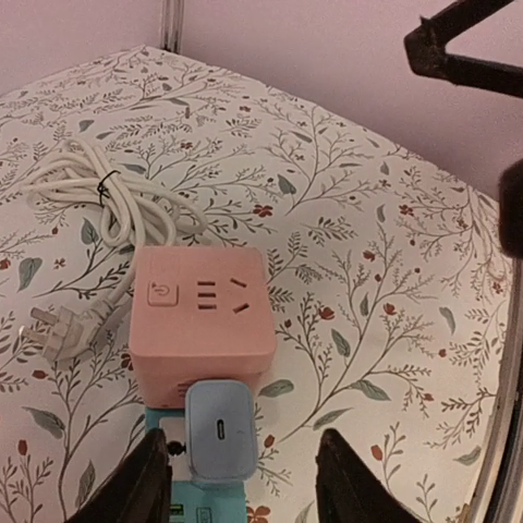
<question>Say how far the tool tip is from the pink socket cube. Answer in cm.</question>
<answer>6.4 cm</answer>
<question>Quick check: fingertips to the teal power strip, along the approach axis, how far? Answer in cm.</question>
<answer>2.4 cm</answer>
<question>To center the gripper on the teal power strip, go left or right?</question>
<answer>left</answer>
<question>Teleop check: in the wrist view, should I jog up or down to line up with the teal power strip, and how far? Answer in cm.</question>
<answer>down: 8.1 cm</answer>
